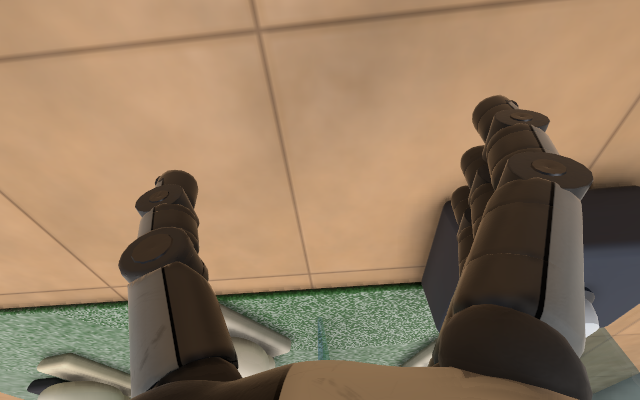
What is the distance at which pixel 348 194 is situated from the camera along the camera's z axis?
0.31 m

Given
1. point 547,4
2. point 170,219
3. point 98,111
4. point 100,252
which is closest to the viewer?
point 170,219

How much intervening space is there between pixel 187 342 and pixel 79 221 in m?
0.37

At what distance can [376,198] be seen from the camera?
0.31 meters

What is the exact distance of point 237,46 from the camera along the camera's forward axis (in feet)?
0.67

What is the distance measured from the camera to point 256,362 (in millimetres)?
449

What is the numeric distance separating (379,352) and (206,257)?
0.45 meters

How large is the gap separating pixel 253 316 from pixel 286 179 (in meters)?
0.31

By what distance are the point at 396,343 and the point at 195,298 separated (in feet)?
1.97

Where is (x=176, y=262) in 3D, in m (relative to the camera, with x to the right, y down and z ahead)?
(-0.045, 0.020, 0.084)

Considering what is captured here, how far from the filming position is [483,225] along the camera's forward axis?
61 millimetres

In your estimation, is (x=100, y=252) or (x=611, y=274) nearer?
(x=611, y=274)

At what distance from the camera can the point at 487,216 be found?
6.3 cm

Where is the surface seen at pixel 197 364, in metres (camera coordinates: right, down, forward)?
(-0.028, 0.037, 0.061)

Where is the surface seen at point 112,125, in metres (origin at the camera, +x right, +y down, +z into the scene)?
(-0.190, -0.068, 0.246)

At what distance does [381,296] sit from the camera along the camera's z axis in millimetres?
437

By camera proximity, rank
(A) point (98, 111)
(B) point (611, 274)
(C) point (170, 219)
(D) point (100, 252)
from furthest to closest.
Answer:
(D) point (100, 252) > (B) point (611, 274) > (A) point (98, 111) > (C) point (170, 219)

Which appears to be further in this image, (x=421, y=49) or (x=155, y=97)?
(x=155, y=97)

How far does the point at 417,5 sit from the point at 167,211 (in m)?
0.21

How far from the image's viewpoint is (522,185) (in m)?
0.06

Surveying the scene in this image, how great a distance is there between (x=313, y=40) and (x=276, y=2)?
0.04m

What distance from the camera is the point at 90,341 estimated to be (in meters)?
0.54

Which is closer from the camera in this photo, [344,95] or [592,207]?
[344,95]
